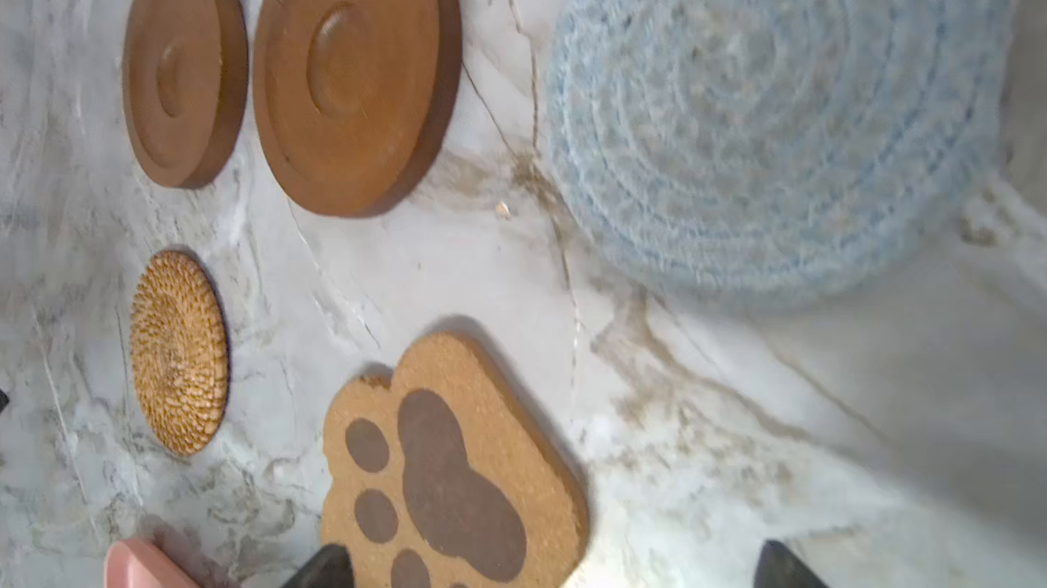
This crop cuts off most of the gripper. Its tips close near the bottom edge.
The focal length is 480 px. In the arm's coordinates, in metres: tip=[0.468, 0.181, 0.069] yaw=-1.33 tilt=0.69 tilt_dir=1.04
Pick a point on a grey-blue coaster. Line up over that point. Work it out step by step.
Grey-blue coaster: at (774, 88)
Where the gripper would land: (641, 486)
Offset right in the picture ≈ 0.036 m
Offset up in the picture ≈ 0.095 m
Picture right, in the arm's axes = (cos(yaw), sin(yaw)) = (cos(-1.33), sin(-1.33)) = (0.238, -0.971)
Picture up, in the arm's axes = (-sin(yaw), cos(yaw)) = (0.971, 0.238)
Move = offset right * picture right + offset up * picture up = 0.036 * (0.238, -0.971) + 0.095 * (0.971, 0.238) = (0.101, -0.012) m
New position = tip + move = (0.468, 0.181) + (0.101, -0.012) = (0.569, 0.169) m
Length of the move = sqrt(0.101^2 + (-0.012)^2) = 0.102 m
Lined up to begin with (within 0.02 m)? 0.102 >= 0.02, so no
